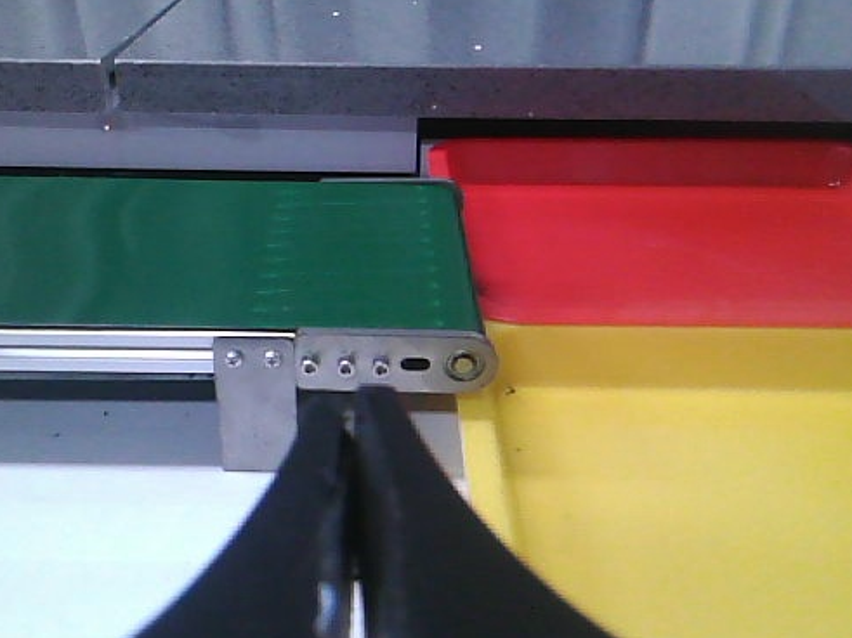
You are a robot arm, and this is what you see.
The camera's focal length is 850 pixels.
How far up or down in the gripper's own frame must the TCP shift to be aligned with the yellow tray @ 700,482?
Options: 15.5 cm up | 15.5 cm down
15.5 cm down
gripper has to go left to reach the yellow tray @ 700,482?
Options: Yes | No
No
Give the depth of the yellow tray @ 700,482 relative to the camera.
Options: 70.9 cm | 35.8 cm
35.8 cm
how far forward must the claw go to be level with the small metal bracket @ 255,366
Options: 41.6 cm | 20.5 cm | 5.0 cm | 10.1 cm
20.5 cm
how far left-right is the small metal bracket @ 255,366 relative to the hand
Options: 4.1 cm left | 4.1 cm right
4.1 cm left
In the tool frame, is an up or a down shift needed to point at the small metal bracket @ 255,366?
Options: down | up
down
